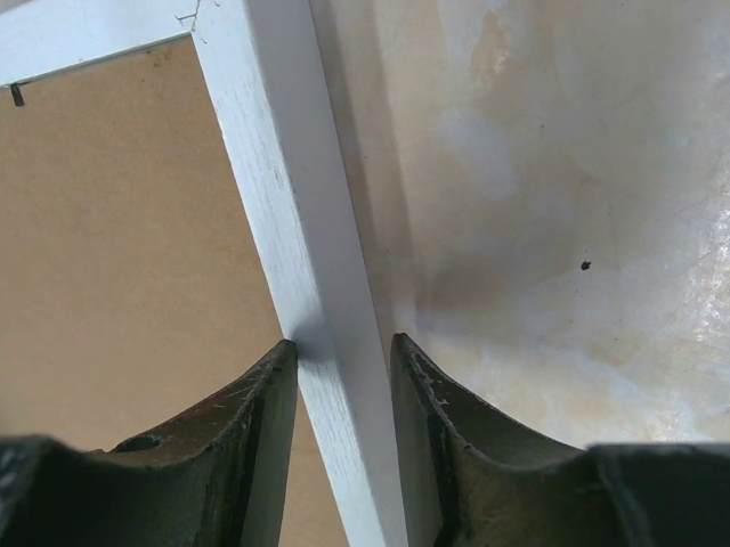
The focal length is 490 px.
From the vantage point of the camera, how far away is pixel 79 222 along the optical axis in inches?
7.47

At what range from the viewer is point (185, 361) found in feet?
0.66

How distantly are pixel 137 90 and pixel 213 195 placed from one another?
0.122 feet

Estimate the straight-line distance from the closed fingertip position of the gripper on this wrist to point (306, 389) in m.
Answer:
0.02

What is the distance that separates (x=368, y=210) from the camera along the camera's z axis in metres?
0.14

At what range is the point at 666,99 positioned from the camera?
0.325 ft

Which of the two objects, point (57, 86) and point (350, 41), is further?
point (57, 86)

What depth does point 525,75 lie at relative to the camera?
10.9cm

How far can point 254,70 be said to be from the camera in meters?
0.11

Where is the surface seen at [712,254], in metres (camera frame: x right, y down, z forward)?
(0.076, -0.004, 0.108)

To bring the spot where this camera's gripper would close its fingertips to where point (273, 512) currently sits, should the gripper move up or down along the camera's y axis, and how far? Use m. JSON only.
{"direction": "down", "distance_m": 0.030}

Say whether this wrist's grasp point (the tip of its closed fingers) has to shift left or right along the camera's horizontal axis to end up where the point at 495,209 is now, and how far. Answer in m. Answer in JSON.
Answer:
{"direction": "right", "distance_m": 0.040}

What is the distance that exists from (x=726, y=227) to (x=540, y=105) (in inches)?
1.84

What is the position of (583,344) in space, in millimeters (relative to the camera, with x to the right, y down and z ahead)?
(58, 19, 132)

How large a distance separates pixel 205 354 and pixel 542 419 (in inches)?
4.90

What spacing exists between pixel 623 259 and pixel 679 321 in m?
0.02

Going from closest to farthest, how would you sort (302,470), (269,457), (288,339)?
1. (269,457)
2. (288,339)
3. (302,470)

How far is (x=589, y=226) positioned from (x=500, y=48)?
0.05 metres

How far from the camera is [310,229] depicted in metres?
0.13

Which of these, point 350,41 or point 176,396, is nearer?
point 350,41

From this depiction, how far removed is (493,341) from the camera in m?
0.14

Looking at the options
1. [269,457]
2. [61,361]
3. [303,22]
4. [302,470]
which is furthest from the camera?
[61,361]

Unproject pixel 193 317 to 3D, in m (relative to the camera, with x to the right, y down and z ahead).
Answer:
(-0.065, 0.017, 0.185)

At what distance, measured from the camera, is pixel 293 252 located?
12.9 cm

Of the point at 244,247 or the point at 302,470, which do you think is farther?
the point at 302,470

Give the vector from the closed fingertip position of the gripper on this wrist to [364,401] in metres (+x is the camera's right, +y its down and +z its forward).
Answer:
(0.007, 0.019, 0.007)

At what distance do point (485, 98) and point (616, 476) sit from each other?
9.9 cm
